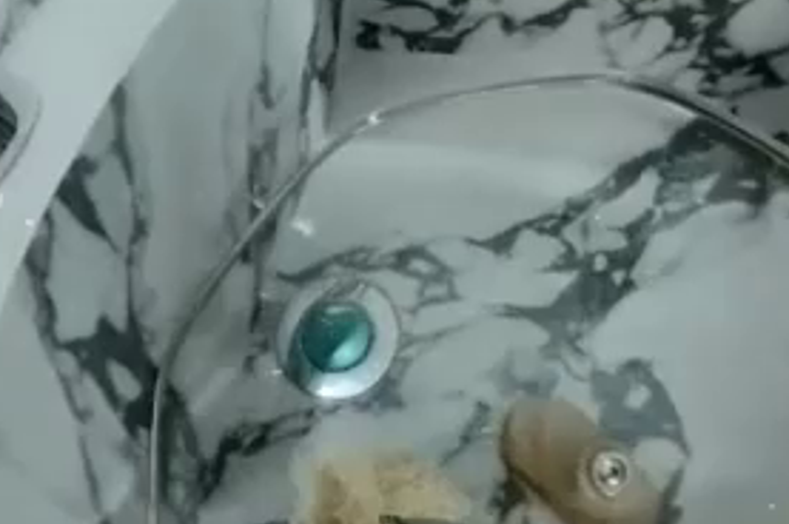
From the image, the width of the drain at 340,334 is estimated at 5.8 cm.
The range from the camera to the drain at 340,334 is 20.3 cm.
